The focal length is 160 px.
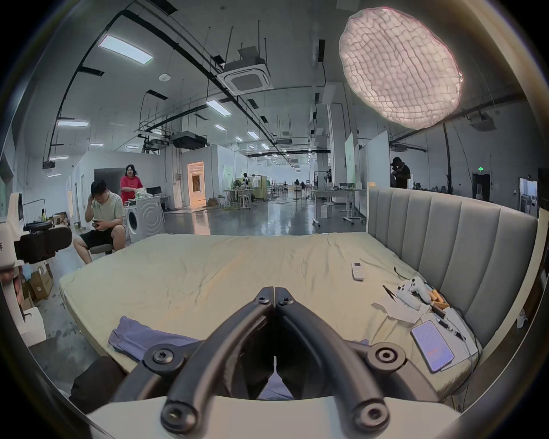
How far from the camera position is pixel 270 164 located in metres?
7.22

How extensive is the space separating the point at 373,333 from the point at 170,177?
28.149ft

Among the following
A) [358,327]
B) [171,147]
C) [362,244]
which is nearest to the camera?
[358,327]

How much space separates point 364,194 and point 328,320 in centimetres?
387.9

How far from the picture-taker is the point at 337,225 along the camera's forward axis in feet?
10.43

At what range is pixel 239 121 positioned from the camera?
6837mm

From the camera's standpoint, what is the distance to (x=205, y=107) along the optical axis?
424.5cm

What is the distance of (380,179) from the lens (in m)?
2.53

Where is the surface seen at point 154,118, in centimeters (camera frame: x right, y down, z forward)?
(-593.0, -499.2, 550.5)

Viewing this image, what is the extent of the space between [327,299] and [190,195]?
8.11 m

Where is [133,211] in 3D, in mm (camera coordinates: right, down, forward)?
(-2449, -149, 2118)

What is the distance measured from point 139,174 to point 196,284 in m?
8.01

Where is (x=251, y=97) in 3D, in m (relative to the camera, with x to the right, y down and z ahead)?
(-1.060, -5.484, 5.915)

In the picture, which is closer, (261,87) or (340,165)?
(261,87)

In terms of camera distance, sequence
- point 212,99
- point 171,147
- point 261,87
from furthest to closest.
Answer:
point 171,147 → point 212,99 → point 261,87

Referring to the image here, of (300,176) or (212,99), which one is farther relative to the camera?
(300,176)

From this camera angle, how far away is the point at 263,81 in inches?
108.12

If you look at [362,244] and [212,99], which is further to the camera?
[212,99]

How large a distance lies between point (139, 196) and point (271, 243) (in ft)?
8.79

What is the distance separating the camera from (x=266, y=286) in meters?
0.60

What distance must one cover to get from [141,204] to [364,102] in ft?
10.90

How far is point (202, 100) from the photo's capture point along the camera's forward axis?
5.27 meters

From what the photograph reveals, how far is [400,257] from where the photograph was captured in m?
0.66
